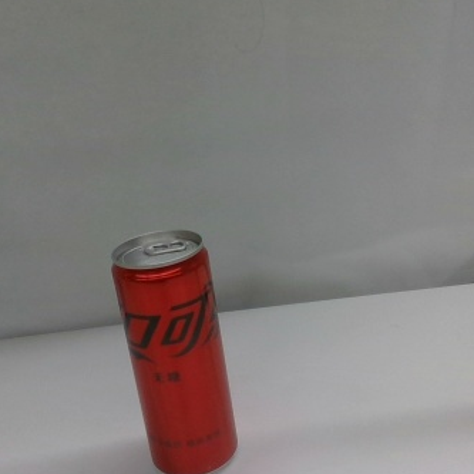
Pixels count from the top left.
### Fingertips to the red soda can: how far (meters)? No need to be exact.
0.25

